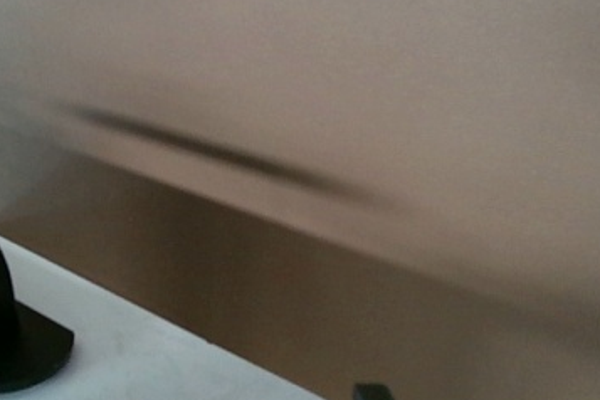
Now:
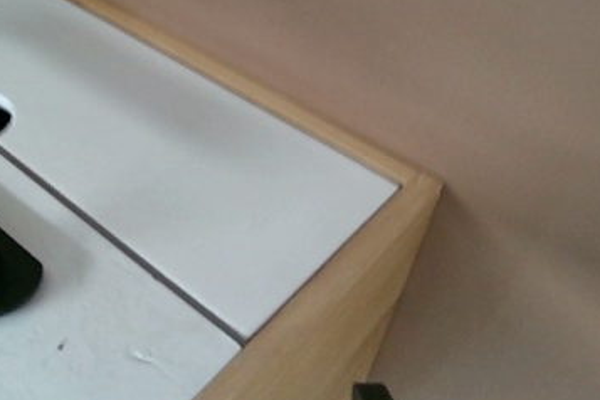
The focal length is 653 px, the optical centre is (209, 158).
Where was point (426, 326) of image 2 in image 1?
out of view
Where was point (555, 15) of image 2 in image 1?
[530, 349]
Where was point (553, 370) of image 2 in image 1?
out of view
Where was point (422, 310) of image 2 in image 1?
out of view
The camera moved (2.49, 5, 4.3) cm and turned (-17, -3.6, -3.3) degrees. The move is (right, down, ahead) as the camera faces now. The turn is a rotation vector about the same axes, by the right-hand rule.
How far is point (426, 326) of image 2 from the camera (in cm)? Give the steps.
Same point in image 1: out of view, so can't triangulate
Depth ≈ 30.9 cm
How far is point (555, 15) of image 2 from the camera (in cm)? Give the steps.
Same point in image 1: (530, 349)
Lens distortion: small
With the camera's turn undone = (530, 349) rotated by (17, 3.6, 3.3) degrees = (561, 172)
Shift in y = 172 − 15 = 157 px
Pixels from centre = 172 − 158 = 14 px
Depth = (focal length × move down − pixels from centre × move ahead) / shift = (653 × 5 − 14 × 4.3) / 157 = (3265 − 60.2) / 157 = 3204.8 / 157 = 20.4 cm
